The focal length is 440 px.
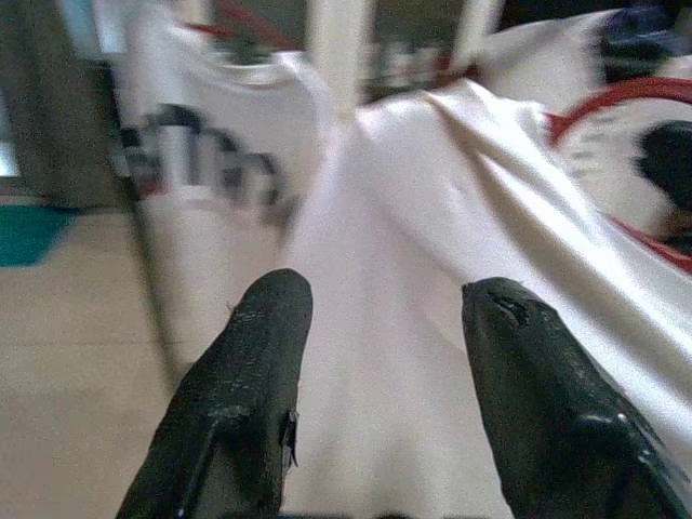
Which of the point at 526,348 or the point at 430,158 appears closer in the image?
the point at 526,348

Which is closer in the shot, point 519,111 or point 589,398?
point 589,398

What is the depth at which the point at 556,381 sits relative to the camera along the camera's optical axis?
6.5 cm

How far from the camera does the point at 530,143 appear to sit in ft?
0.636

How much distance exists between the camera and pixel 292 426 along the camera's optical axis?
0.073m

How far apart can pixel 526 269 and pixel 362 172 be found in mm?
107

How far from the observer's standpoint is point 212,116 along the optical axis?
1.768 feet

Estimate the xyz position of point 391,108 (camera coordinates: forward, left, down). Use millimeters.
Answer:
(240, -23, -82)

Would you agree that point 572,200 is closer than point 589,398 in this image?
No

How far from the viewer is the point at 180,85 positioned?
21.06 inches

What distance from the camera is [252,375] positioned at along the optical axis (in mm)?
64

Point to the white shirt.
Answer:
(433,303)

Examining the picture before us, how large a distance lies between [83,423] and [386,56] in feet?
3.470

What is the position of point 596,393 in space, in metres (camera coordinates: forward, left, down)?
(0.061, -0.034, 0.019)

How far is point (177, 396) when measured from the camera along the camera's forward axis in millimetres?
65

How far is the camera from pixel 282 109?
1.536 feet

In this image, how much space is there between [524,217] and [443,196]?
0.045 meters
